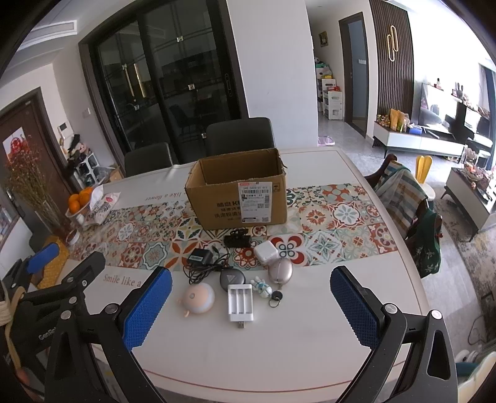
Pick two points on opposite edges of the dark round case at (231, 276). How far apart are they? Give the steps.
Physical size ≈ 5.4 cm
Edge pixels: (219, 283), (242, 272)
Size in pixels = √((242 − 219)² + (283 − 272)²) = 25 px
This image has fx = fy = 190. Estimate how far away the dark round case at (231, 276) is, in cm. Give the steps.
Depth = focal length × physical size ÷ size in pixels = 190 × 5.4 ÷ 25 = 41.0 cm
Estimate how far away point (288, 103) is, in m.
1.386
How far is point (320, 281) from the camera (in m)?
0.369
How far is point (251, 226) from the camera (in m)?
0.510
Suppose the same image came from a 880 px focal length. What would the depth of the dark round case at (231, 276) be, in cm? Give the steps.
Depth = focal length × physical size ÷ size in pixels = 880 × 5.4 ÷ 25 = 190.1 cm
